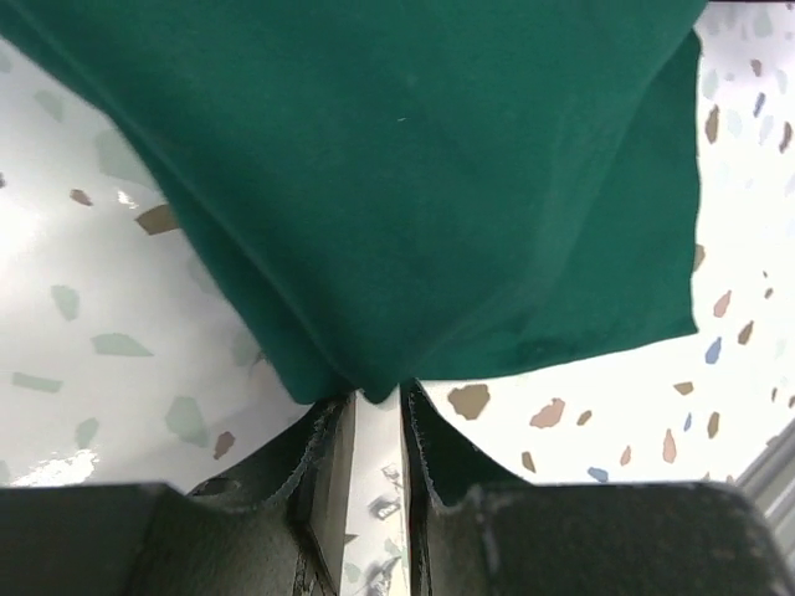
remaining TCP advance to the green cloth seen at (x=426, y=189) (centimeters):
5.0
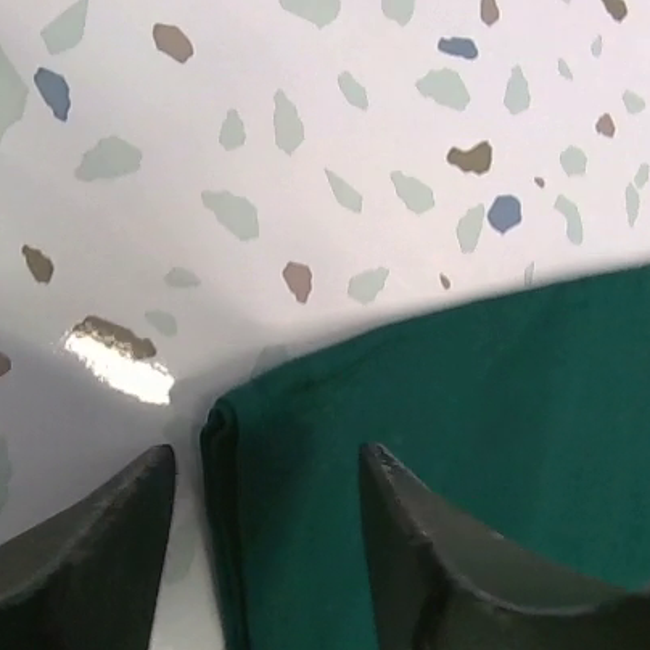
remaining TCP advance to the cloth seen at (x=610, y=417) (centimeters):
5.3
